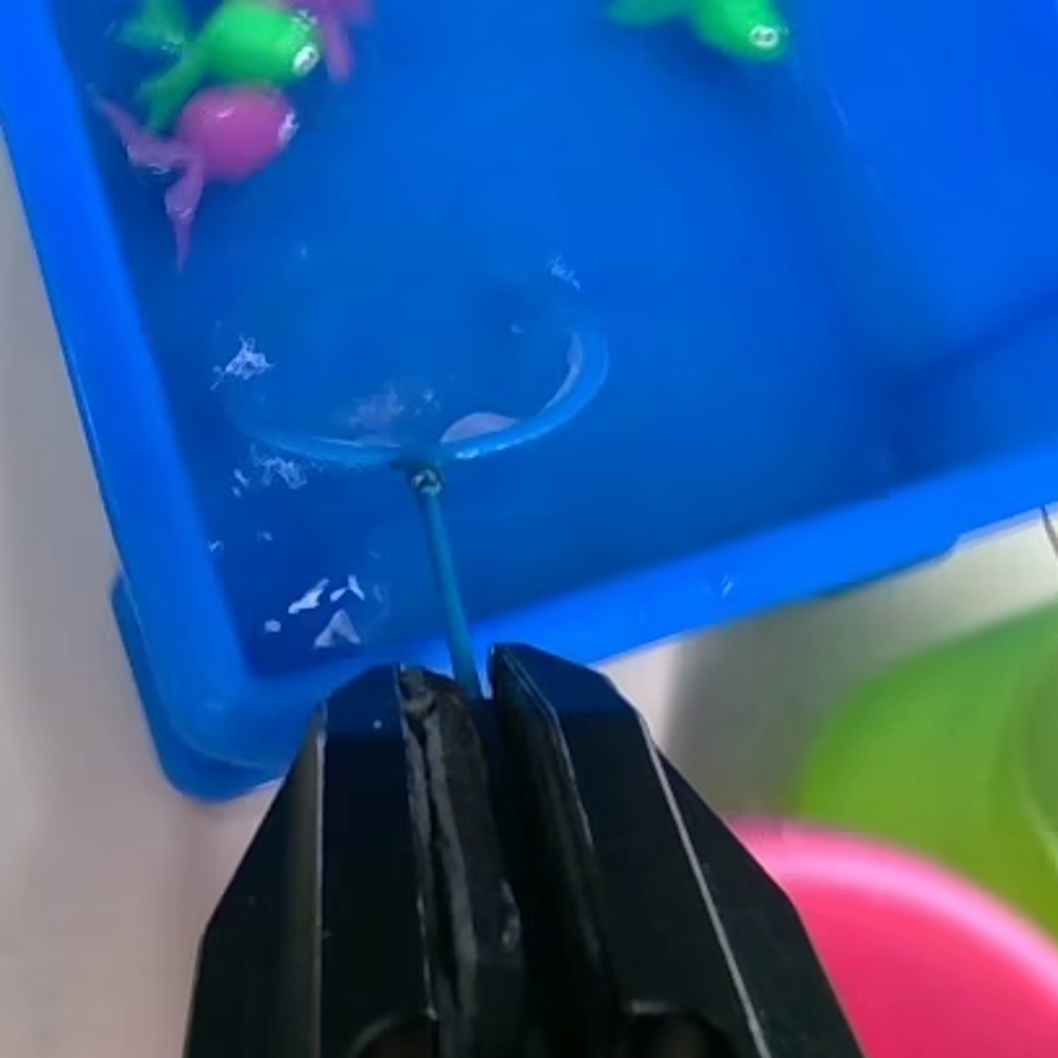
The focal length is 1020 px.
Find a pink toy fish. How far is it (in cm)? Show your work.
Position in the image: (230, 128)
Edges: (168, 170), (292, 109)
Size in the image = sqrt((292 - 168)^2 + (170 - 109)^2) = 138 px
Physical size ≈ 2.8 cm
Depth = focal length * physical size / size in the image = 1020 * 2.8 / 138 = 20.7 cm
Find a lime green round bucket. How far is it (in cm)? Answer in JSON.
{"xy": [1041, 752], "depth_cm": 15.6}
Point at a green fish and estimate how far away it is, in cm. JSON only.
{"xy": [253, 40], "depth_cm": 19.7}
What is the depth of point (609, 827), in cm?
6.5
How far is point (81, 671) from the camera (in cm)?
19.6
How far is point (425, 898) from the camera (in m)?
0.061
